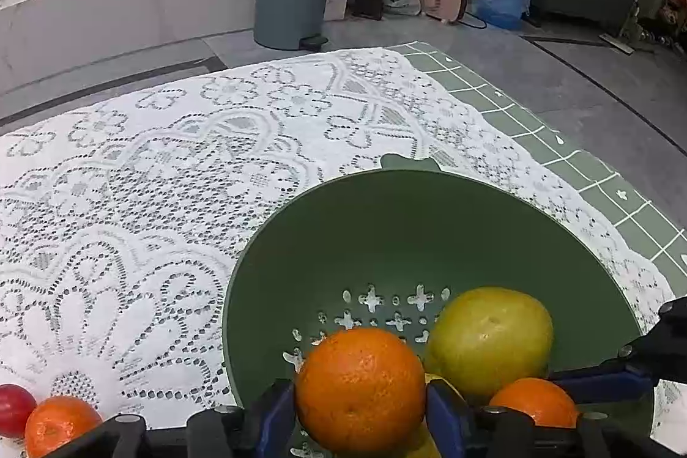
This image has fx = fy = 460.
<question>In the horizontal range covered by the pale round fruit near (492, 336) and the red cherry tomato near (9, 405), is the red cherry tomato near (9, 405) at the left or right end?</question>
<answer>left</answer>
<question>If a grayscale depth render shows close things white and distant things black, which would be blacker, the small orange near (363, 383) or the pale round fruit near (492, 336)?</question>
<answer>the pale round fruit</answer>
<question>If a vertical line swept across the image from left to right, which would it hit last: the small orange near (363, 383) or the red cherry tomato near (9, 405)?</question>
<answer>the small orange</answer>
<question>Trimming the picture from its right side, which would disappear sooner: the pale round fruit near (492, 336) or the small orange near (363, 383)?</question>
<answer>the pale round fruit</answer>
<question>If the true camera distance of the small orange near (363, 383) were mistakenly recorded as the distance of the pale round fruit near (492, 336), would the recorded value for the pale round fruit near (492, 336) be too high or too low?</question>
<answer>too low</answer>
